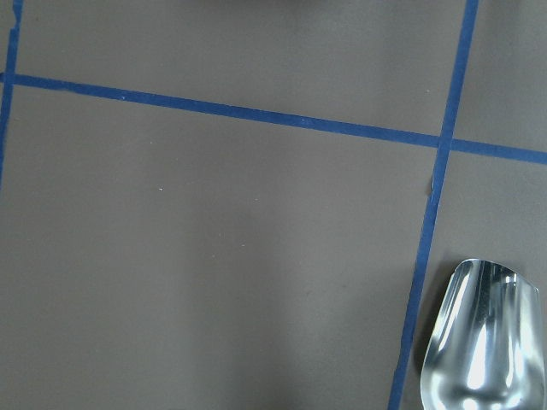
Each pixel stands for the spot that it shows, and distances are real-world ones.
Can you estimate how far pixel 14,395 is from pixel 242,39? Reply in plain English. Answer: Roughly 40.4cm in a straight line.
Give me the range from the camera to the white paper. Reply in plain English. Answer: I can't tell, because I don't see any white paper.
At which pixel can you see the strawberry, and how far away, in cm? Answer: The camera can't see the strawberry from here.
Please estimate how far pixel 320,169 lies from pixel 282,25. Reply in plain English. Answer: ~13.0cm
Not the pixel distance, the real one: how far is pixel 238,101 from the metal scoop seen at 482,342? Reply in plain English. Answer: I'd say 29.5cm.
